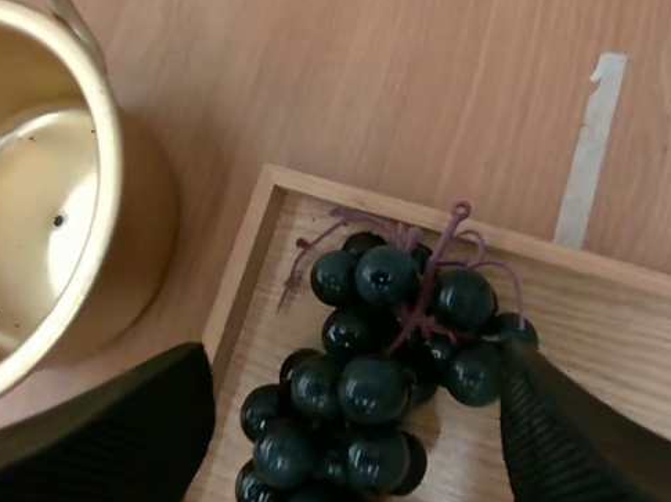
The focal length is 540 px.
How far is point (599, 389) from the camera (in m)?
0.20
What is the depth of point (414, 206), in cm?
21.4
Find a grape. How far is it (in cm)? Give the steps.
Position in the image: (379, 371)
Opposite edges: (338, 390), (410, 390)
Size in pixels = 410 - 338 = 72 px
Real size ~ 2.2 cm
Distance = focal length * real size / size in pixels = 540 * 2.2 / 72 = 16.5 cm
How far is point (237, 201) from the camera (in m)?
0.25
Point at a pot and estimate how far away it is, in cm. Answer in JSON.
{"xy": [39, 244], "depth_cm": 26.6}
